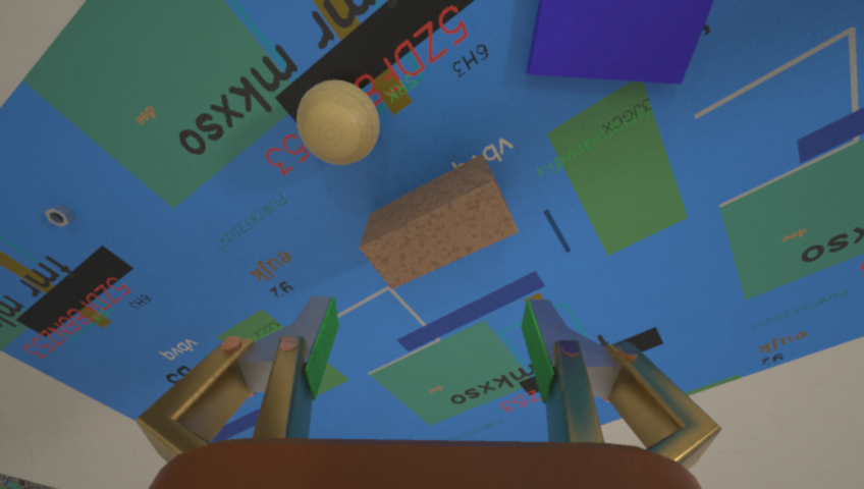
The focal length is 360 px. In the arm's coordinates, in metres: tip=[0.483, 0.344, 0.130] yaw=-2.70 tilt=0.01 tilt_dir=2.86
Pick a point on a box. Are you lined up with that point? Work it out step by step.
Box: at (437, 223)
Going straight down, the gripper lands at: (430, 238)
Gap right in the picture: about 0.003 m
Gap up in the picture: about 0.008 m
Picture right, in the arm's axes = (cos(yaw), sin(yaw)) = (cos(-2.70), sin(-2.70)) = (-0.904, -0.427)
Picture up, in the arm's axes = (-sin(yaw), cos(yaw)) = (0.427, -0.904)
Move = gap right * picture right + gap up * picture up = 0.003 * (-0.904, -0.427) + 0.008 * (0.427, -0.904) = (0.001, -0.009) m
Target = tip + move = (0.483, 0.344) + (0.001, -0.009) = (0.484, 0.335) m
Distance to move = sqrt(0.001^2 + (-0.009)^2) = 0.009 m
Lined up (within 0.02 m)? 0.009 < 0.02, so yes
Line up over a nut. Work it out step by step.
Nut: at (60, 215)
Going straight down, the gripper lands at: (430, 238)
Gap right in the picture: about -0.198 m
Gap up in the picture: about -0.010 m (measured in the arm's xy plane; from this camera angle, the point appears above the landing spot)
Picture right, in the arm's axes = (cos(yaw), sin(yaw)) = (cos(-2.70), sin(-2.70)) = (-0.904, -0.427)
Picture up, in the arm's axes = (-sin(yaw), cos(yaw)) = (0.427, -0.904)
Move = gap right * picture right + gap up * picture up = -0.198 * (-0.904, -0.427) + (-0.010) * (0.427, -0.904) = (0.175, 0.094) m
Target = tip + move = (0.483, 0.344) + (0.175, 0.094) = (0.658, 0.438) m
Distance to move = sqrt(0.175^2 + 0.094^2) = 0.199 m
Lined up to begin with (within 0.02 m)? 0.199 >= 0.02, so no
